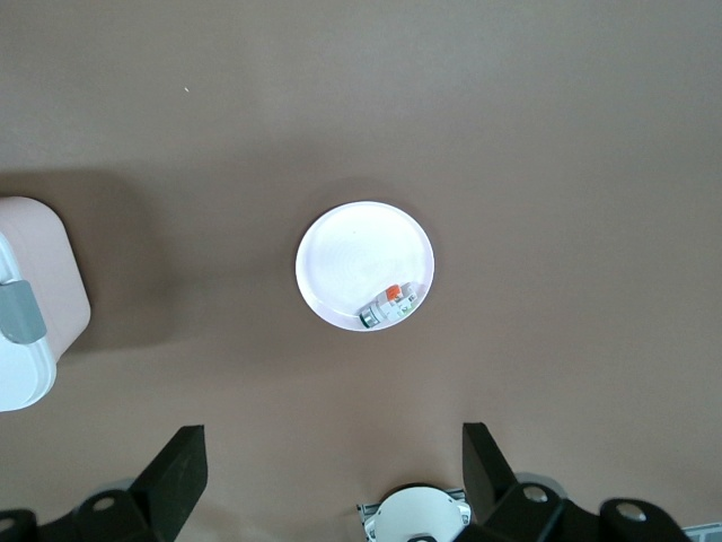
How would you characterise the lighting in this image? The lighting is fairly soft, with diffuse shadows visible on the surface.
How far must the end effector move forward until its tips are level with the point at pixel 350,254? 0.435 metres
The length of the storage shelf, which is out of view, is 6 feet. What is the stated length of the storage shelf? 6 feet
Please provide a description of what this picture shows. The picture shows a small, round, white dish holding a small clear object with an orange part on a greyish-brown surface, with a white container at the left and dark gripper parts along the bottom edge.
